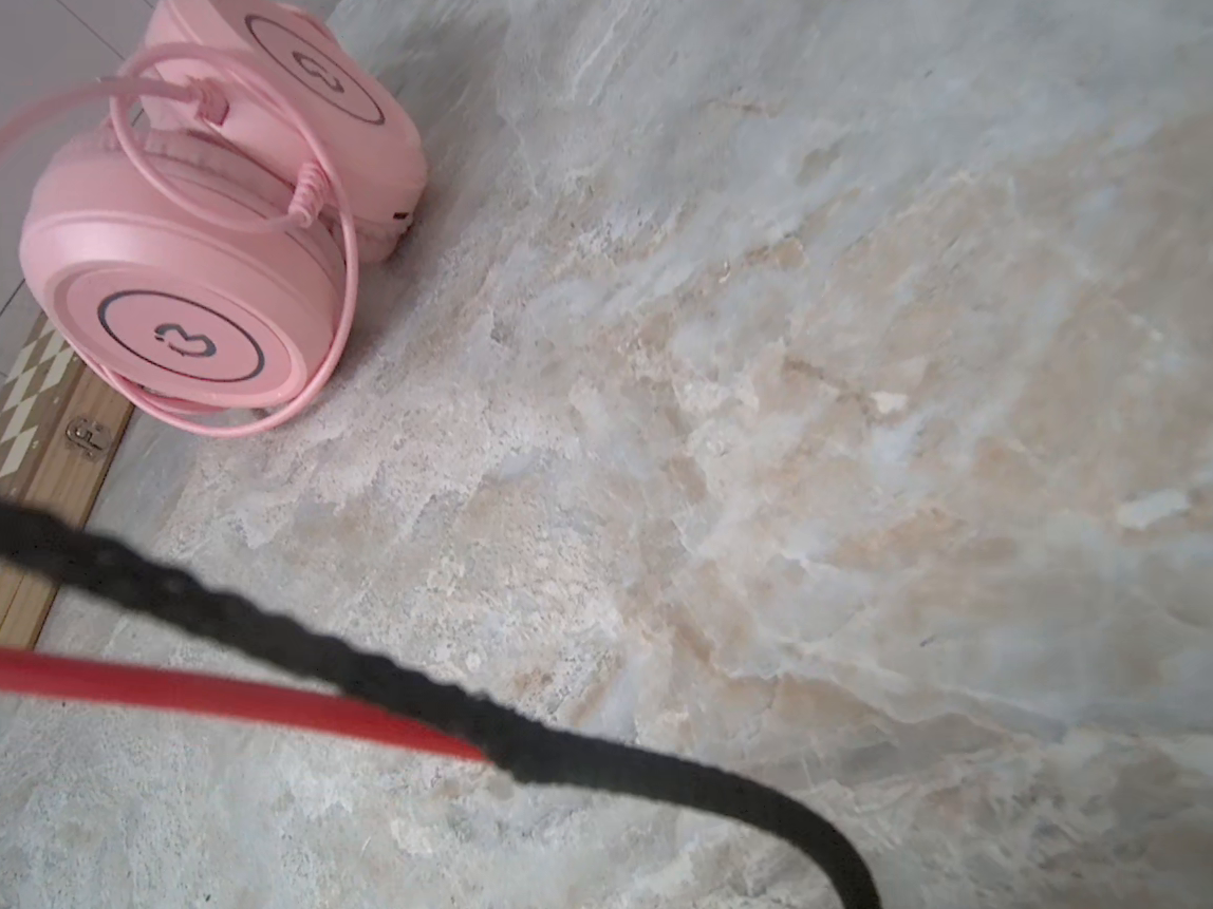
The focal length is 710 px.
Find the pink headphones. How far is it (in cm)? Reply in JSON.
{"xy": [200, 232], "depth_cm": 22.4}
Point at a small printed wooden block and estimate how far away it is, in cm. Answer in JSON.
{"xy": [44, 448], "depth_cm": 36.4}
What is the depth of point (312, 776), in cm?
21.2
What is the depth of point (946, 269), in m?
0.16
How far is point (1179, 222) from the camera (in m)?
0.14
